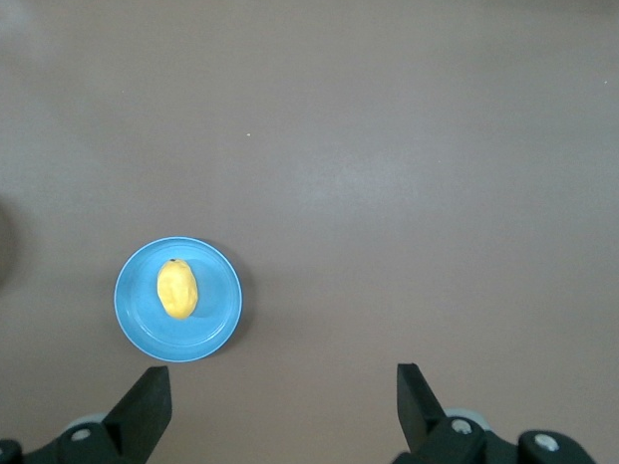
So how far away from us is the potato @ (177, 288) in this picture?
56.1 centimeters
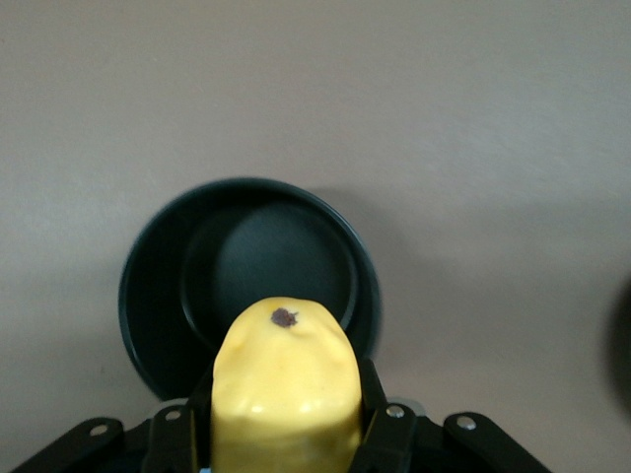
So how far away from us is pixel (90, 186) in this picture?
33.1 centimeters
